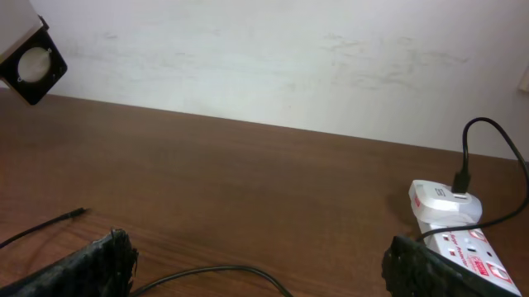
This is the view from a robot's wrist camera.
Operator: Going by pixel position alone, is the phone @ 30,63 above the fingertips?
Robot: Yes.
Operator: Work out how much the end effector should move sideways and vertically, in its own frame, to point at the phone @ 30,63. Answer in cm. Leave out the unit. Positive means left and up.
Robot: [+26.6, +3.2]
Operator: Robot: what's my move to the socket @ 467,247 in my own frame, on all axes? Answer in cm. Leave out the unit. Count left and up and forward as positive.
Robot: [-23.0, -15.5, +15.5]
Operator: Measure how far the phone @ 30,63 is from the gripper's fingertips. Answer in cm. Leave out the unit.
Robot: 36.0
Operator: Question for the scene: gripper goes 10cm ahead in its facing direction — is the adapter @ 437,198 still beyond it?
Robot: Yes.
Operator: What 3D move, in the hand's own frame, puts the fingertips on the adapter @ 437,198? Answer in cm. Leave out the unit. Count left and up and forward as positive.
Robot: [-21.3, -12.0, +20.0]
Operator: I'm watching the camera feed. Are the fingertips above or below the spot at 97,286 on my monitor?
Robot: Above.
